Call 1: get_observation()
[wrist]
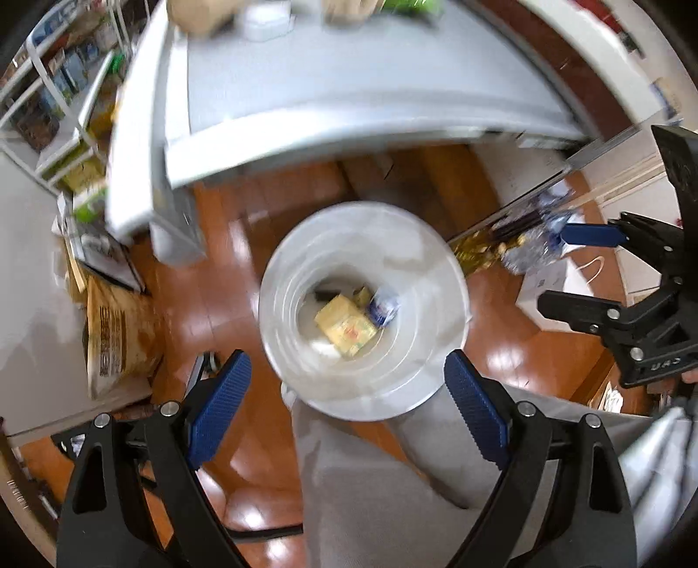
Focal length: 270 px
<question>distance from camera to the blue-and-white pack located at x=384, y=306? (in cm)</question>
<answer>53.4 cm.</answer>
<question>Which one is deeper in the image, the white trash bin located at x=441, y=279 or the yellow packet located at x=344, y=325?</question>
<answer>The yellow packet.</answer>
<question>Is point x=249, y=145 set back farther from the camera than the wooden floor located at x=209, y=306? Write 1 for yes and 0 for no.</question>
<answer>0</answer>
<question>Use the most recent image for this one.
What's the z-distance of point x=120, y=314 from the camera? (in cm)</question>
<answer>46.7 cm.</answer>
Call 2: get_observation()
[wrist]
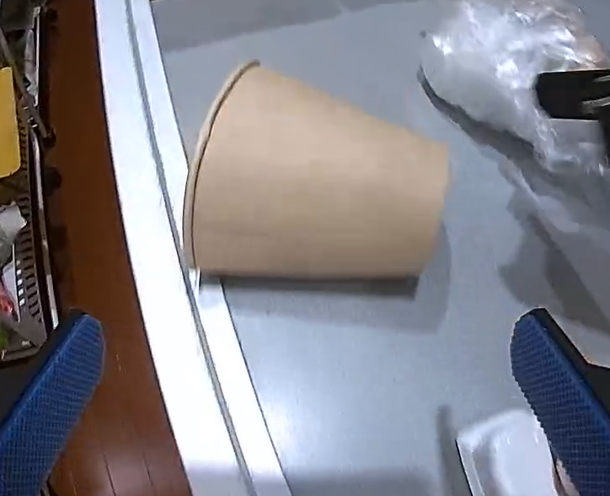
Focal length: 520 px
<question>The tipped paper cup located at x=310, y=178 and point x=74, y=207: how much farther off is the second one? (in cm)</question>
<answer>83.5 cm.</answer>
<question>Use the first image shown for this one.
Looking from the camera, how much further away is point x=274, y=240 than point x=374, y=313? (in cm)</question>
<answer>29.3 cm.</answer>
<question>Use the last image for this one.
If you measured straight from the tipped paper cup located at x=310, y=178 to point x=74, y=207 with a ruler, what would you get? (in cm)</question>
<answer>96.7 cm.</answer>
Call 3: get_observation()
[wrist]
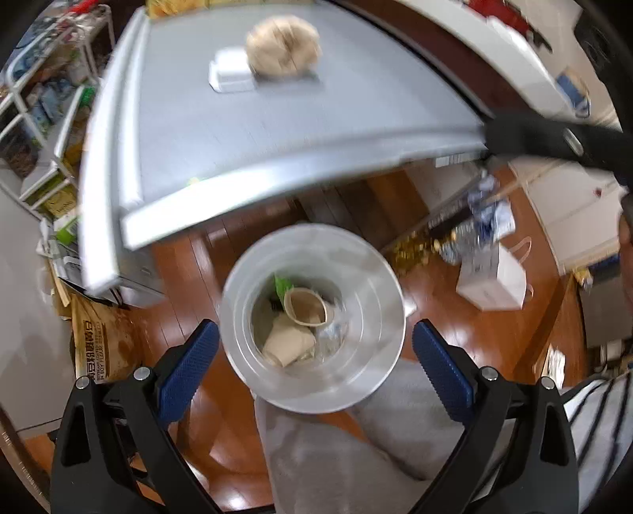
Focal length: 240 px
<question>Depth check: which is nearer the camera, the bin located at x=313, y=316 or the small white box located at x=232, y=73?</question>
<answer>The small white box.</answer>
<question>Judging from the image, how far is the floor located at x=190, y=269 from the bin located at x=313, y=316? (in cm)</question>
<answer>54.9 cm.</answer>
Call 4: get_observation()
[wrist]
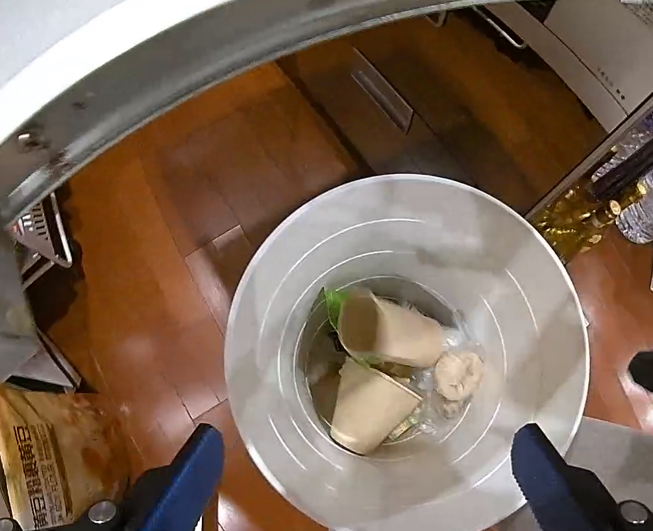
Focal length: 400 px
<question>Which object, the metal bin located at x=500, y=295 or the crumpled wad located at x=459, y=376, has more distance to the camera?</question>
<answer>The crumpled wad.</answer>
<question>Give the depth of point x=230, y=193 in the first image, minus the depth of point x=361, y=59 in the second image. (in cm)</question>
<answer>55.2 cm.</answer>
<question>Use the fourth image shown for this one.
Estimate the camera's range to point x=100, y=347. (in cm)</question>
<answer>75.8 cm.</answer>
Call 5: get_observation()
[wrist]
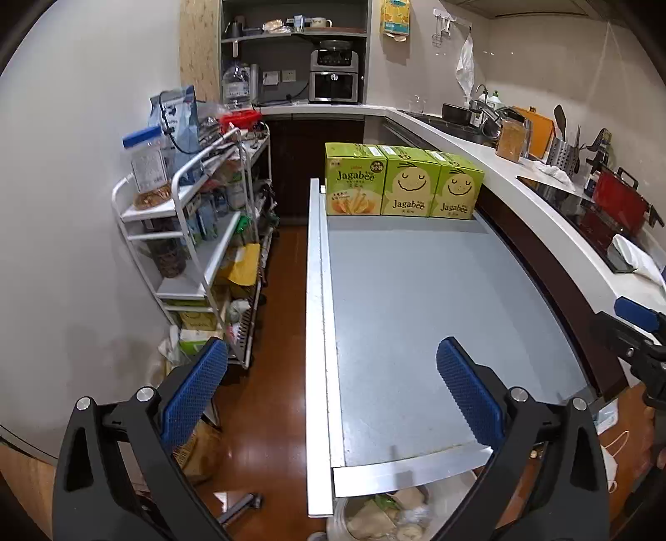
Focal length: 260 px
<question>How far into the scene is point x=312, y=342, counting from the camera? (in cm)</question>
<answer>25.1 cm.</answer>
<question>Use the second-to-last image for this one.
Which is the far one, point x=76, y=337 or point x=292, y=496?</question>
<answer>Point x=76, y=337.</answer>
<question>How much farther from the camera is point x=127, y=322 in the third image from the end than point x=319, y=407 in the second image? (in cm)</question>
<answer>40.5 cm.</answer>
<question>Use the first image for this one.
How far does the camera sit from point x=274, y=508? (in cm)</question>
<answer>67.7 cm.</answer>
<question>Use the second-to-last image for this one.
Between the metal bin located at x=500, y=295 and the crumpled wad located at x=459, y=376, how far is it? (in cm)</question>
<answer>11.8 cm.</answer>
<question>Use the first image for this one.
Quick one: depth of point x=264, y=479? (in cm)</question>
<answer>69.7 cm.</answer>
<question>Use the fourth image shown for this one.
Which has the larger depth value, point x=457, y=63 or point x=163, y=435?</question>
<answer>Point x=163, y=435.</answer>
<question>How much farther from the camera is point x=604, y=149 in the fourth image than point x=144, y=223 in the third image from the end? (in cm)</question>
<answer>18.0 cm.</answer>
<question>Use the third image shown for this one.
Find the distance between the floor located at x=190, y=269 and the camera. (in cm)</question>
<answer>78.1 cm.</answer>
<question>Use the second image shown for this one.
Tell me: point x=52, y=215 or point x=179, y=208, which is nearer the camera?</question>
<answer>Point x=179, y=208.</answer>
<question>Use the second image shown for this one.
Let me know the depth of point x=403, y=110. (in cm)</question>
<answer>25.4 cm.</answer>
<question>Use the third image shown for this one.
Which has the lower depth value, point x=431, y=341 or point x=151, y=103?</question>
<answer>Point x=431, y=341.</answer>
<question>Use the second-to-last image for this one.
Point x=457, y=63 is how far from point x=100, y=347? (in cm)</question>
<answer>83.2 cm.</answer>
